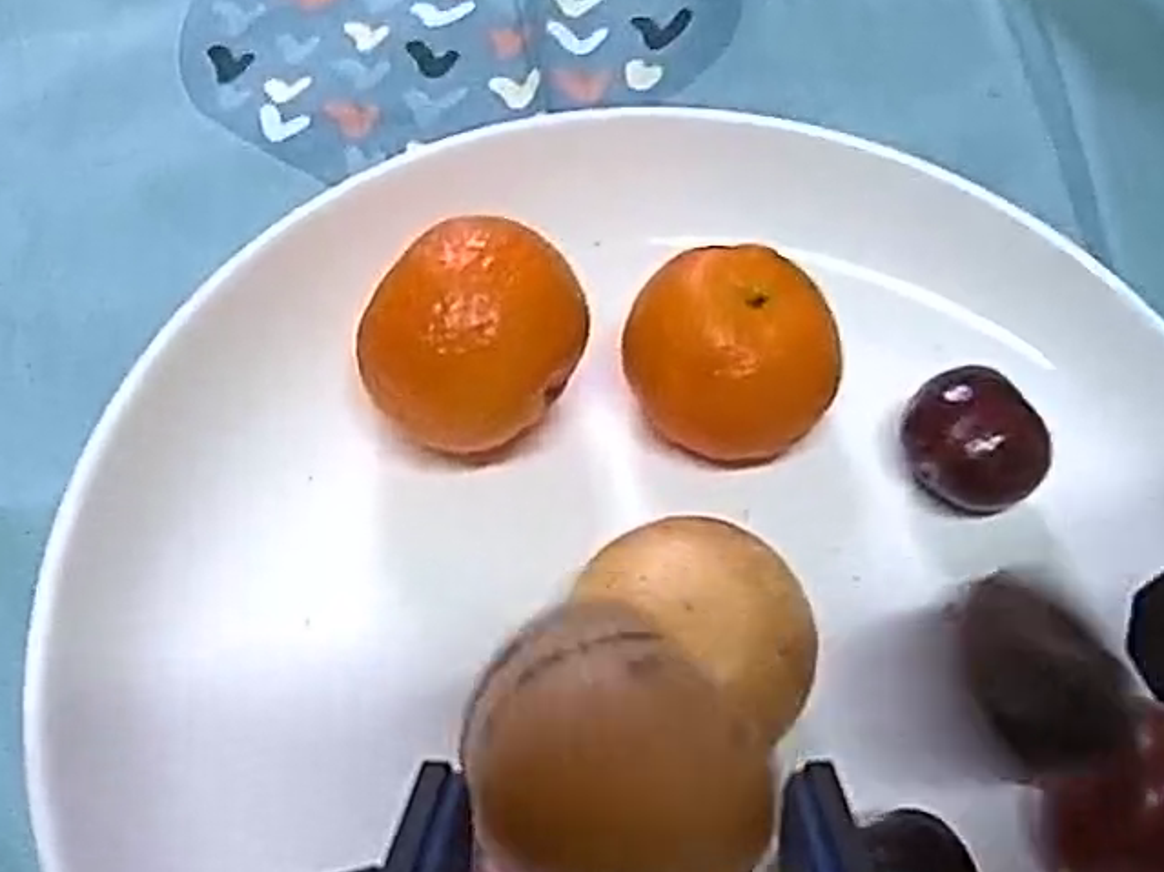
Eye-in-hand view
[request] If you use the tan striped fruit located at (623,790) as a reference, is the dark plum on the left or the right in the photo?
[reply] right
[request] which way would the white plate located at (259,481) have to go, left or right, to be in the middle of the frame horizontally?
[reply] right
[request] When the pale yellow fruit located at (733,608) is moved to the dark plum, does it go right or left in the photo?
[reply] right
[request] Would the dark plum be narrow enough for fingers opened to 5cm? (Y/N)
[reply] Y
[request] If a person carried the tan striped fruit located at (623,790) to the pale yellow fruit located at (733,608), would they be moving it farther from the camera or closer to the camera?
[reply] farther
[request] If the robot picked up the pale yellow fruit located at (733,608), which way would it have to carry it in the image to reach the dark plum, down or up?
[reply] up
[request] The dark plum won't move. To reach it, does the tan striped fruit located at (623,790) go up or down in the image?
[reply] up
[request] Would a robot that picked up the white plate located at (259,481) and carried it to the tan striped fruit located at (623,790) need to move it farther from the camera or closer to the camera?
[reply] closer
